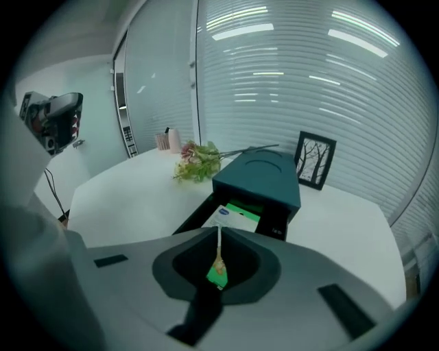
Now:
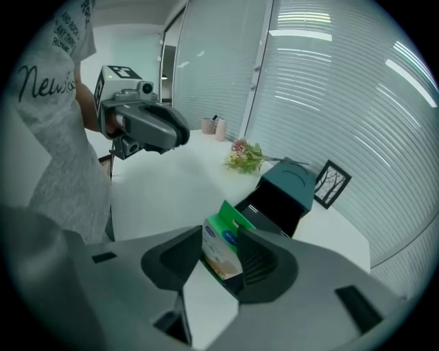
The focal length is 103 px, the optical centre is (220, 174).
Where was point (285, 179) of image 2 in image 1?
[250, 171]
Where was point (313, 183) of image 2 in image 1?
[293, 165]
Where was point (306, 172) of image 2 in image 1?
[278, 155]
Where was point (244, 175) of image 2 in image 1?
[202, 182]
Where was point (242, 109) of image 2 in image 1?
[190, 112]
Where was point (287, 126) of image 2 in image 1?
[239, 112]
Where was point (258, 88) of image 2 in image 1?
[198, 84]
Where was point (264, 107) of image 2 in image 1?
[210, 102]
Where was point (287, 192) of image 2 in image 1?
[254, 189]
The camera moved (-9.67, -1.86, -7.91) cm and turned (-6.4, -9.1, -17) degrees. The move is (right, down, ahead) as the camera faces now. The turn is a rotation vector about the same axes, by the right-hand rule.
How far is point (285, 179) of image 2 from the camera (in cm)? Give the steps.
Match in image 1: (250, 171)
Lens distortion: too large to triangulate
Estimated depth ≈ 27.9 cm
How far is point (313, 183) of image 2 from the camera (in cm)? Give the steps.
Match in image 1: (293, 165)
Lens distortion: too large to triangulate
Estimated depth ≈ 28.6 cm
